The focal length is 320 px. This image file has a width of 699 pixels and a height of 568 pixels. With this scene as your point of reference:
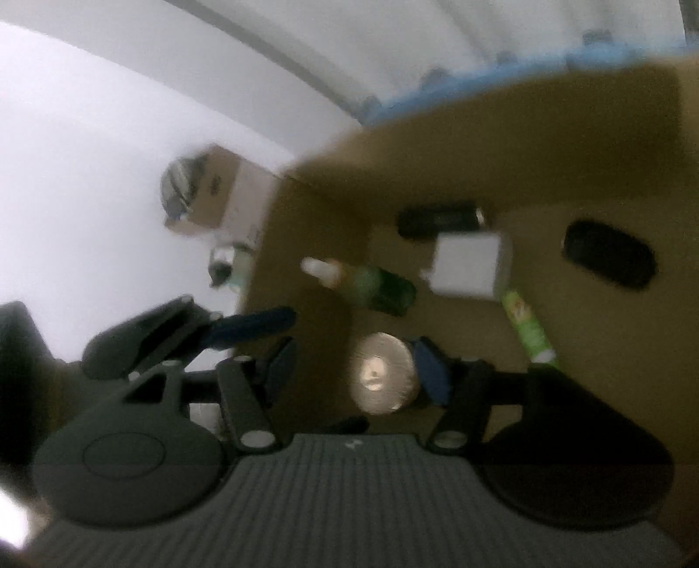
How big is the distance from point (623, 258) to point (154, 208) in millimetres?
1612

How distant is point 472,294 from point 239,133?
1.037 m

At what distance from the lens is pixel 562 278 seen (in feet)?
0.601

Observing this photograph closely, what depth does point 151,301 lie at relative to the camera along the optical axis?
133.0 centimetres

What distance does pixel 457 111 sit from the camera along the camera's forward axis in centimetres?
15.4

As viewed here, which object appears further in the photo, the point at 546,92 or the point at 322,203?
the point at 322,203

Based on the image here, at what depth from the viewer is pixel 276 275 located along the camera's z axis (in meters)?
0.248

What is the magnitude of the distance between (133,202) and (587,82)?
159.5 centimetres

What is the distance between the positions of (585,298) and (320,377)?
0.708 ft

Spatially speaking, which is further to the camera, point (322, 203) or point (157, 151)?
point (157, 151)

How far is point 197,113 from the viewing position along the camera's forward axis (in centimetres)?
89.6

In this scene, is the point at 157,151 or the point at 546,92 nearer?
the point at 546,92

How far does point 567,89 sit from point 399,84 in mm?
1111

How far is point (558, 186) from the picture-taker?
7.02 inches

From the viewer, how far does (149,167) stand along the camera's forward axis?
4.089ft

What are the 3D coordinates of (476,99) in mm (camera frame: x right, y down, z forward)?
(65, -87, 141)

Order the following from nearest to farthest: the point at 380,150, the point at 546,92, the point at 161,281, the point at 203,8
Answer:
the point at 546,92 < the point at 380,150 < the point at 203,8 < the point at 161,281

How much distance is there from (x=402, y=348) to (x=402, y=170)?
0.125m

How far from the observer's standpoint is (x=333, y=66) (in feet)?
3.357

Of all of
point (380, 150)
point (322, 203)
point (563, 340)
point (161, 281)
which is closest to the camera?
point (563, 340)

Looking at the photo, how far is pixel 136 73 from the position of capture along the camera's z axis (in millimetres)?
679

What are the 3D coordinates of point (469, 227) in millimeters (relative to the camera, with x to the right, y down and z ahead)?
(87, -30, 225)

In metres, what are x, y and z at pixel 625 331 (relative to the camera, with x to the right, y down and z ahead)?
(0.165, 0.038, 0.139)
